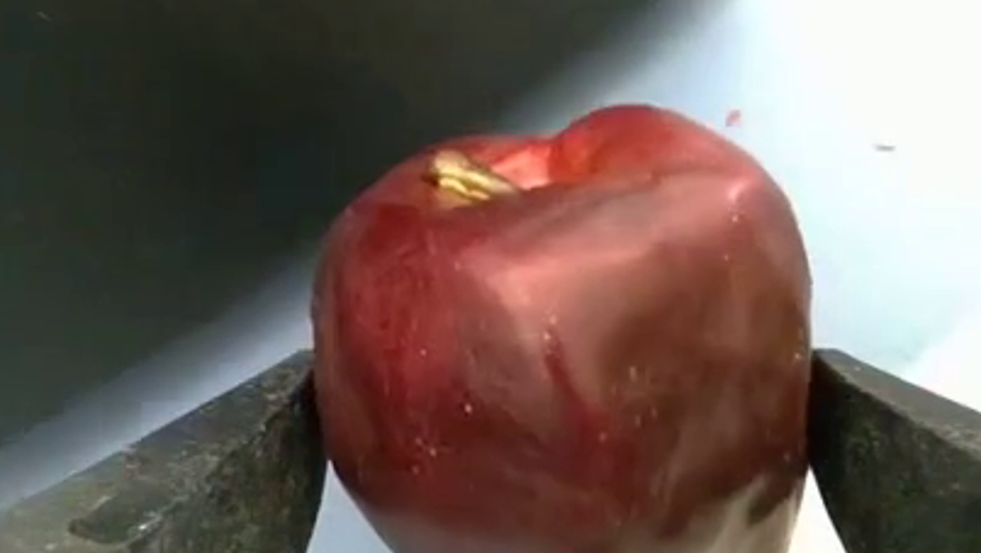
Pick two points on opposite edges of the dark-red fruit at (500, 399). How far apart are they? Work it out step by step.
True size ~ 5.9 cm
Endpoints: (317, 399), (809, 399)
Apparent size = 809 - 317 = 492 px
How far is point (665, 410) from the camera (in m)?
0.081
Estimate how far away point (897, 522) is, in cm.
8.5
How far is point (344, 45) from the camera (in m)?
0.148
